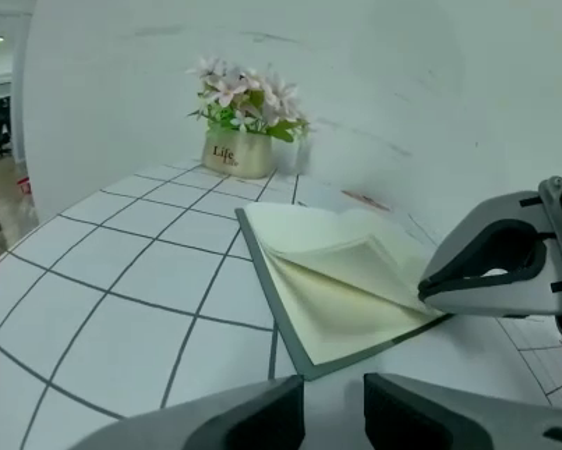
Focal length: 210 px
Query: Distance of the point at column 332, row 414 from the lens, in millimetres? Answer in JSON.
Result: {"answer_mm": 79}
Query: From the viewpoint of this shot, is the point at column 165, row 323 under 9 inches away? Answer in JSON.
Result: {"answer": true}
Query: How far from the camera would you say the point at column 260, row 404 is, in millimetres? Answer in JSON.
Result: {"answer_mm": 64}
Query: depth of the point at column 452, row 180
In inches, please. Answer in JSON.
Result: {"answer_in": 18.2}
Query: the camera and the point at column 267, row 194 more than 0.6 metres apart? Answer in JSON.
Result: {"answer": false}
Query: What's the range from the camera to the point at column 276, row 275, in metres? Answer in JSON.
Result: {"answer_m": 0.172}
